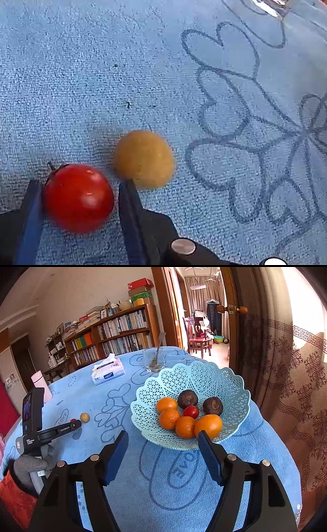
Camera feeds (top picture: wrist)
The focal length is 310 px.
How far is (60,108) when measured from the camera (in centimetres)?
14.9

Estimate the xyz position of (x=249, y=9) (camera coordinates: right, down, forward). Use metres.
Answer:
(0.094, -0.121, 0.291)

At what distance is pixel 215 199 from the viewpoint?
0.497 ft

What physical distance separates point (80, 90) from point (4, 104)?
0.042 m

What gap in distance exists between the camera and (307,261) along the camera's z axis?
0.488ft

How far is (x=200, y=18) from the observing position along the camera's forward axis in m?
0.242

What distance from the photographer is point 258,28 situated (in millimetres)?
271

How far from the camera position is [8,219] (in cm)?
8.5

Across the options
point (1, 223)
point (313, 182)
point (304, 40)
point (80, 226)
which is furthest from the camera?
point (304, 40)

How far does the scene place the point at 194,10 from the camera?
0.247m

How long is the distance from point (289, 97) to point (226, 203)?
115 millimetres

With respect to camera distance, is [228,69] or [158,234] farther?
[228,69]

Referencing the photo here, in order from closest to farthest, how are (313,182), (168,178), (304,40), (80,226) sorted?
(80,226)
(168,178)
(313,182)
(304,40)

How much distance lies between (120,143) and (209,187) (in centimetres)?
5.2

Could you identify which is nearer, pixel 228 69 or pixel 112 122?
pixel 112 122

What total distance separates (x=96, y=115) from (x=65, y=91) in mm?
21

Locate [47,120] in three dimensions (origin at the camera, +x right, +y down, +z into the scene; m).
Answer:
(-0.056, -0.006, 0.143)

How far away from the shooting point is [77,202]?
4.19 inches

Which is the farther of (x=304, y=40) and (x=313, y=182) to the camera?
(x=304, y=40)

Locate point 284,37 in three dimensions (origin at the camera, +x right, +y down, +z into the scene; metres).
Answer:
(0.125, -0.090, 0.283)

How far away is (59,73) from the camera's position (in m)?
0.161

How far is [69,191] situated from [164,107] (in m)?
0.084

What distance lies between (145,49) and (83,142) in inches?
3.30
